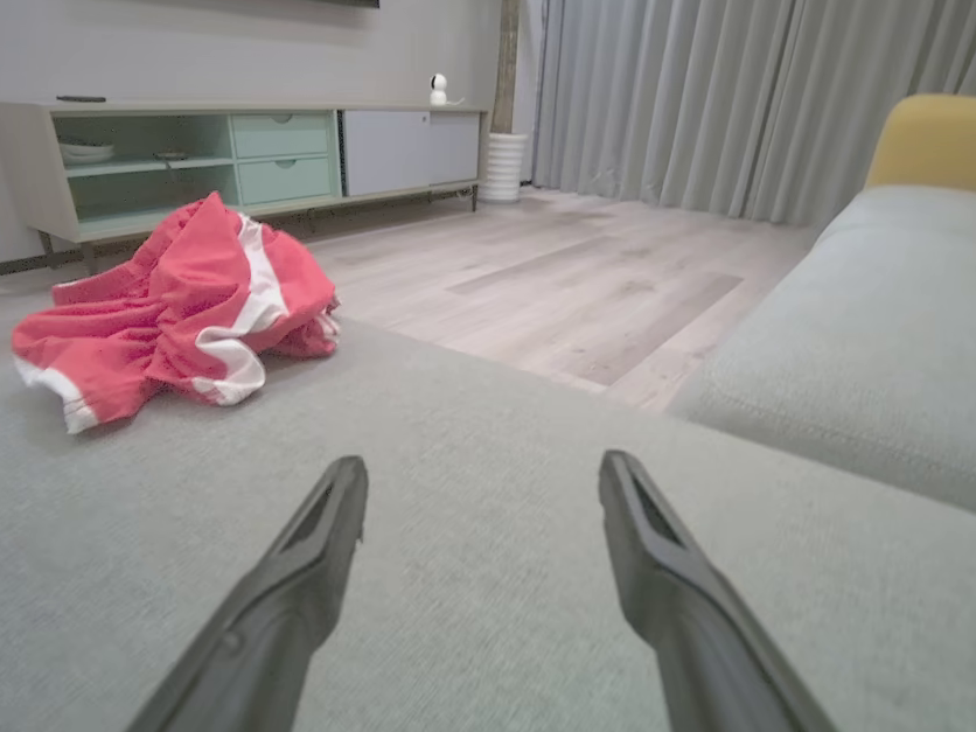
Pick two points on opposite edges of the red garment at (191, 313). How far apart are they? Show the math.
True size ≈ 21.0 cm
Endpoints: (50, 389), (308, 252)
Size in pixels = √((308 − 50)² + (389 − 252)²) = 292 px
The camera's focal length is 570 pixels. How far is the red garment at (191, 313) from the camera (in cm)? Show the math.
Depth = focal length × true size / size in pixels = 570 × 21.0 / 292 = 41.0 cm
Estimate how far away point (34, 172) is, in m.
1.637
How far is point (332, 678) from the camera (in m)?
0.200
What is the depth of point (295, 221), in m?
2.620
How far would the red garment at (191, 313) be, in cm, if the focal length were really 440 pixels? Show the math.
Depth = focal length × true size / size in pixels = 440 × 21.0 / 292 = 31.6 cm
